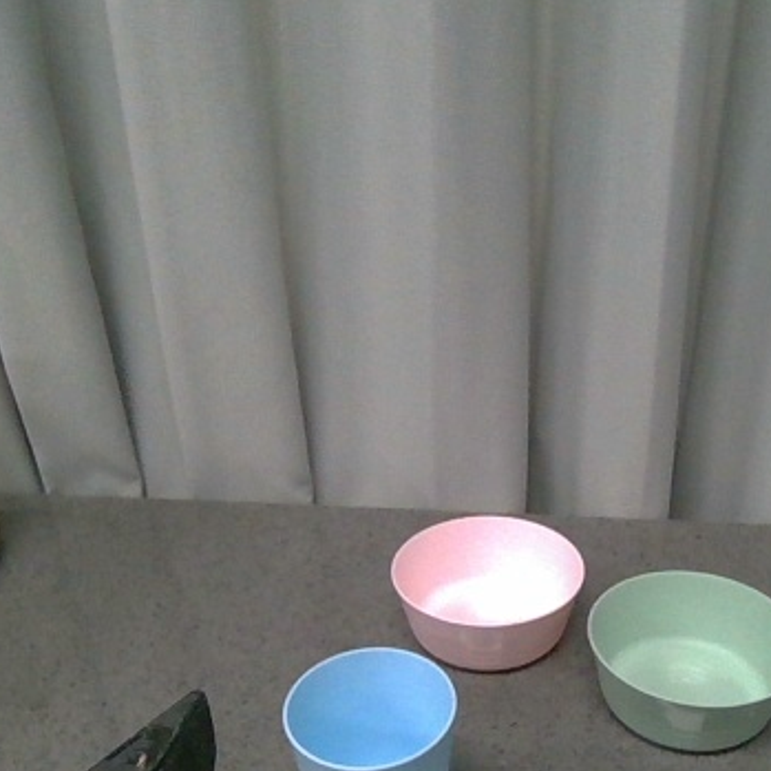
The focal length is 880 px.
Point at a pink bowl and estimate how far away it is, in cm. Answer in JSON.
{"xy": [487, 586], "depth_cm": 60.9}
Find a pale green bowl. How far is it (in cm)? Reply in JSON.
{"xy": [694, 655], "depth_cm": 54.3}
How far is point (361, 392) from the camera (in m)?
0.676
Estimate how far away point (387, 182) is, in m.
0.577
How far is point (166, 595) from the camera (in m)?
0.607
